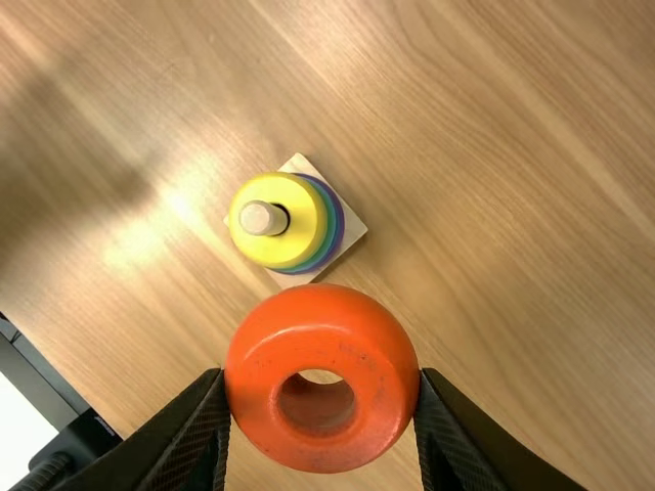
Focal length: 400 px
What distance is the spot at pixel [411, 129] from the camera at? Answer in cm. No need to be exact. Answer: about 33 centimetres
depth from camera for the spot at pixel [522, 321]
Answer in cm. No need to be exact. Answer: about 34 centimetres
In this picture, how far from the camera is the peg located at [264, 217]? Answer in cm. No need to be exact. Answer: about 15 centimetres
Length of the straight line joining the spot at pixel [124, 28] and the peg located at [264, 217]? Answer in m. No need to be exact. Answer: about 0.29 metres
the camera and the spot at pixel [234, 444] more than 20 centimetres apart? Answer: yes
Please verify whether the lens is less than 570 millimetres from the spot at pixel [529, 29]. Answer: yes
